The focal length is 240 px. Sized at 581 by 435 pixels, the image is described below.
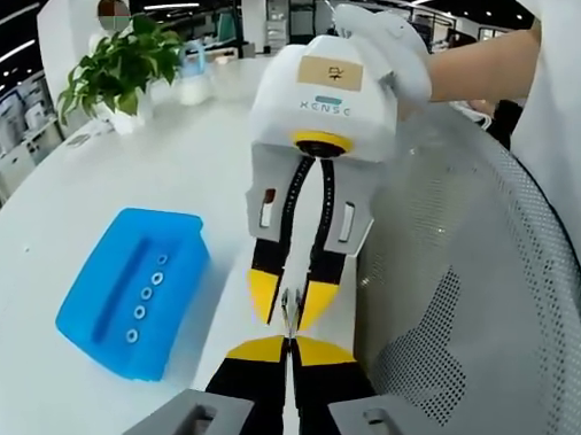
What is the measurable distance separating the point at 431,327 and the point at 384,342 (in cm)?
4.9

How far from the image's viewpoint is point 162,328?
0.171m

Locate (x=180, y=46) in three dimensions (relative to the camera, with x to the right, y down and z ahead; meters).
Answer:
(-0.305, -0.476, 0.497)

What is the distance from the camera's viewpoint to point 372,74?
79 mm

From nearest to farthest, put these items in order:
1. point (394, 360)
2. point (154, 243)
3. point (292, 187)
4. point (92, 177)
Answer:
1. point (292, 187)
2. point (394, 360)
3. point (154, 243)
4. point (92, 177)

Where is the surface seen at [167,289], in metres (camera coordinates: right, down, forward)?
(-0.105, 0.061, 0.181)

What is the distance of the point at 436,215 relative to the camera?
0.714ft

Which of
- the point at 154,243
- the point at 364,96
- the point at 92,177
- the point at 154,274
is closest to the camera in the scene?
the point at 364,96

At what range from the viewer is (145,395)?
0.482 feet

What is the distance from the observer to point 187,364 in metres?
0.176

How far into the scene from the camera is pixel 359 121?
3.23 inches

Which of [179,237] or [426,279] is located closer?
[426,279]

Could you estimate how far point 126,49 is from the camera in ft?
1.225

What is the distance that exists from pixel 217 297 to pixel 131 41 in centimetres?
62.7

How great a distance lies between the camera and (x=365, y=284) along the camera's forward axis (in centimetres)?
25.0

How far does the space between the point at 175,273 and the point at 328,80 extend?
191mm

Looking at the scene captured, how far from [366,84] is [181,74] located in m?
0.708

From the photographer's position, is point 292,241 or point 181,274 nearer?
point 181,274

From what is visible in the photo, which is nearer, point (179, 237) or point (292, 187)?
point (292, 187)

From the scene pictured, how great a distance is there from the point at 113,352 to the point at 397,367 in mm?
279

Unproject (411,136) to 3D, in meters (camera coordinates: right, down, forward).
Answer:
(0.156, -0.106, 0.272)

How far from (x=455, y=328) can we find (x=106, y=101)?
772 millimetres

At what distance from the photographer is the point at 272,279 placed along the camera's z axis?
162 mm
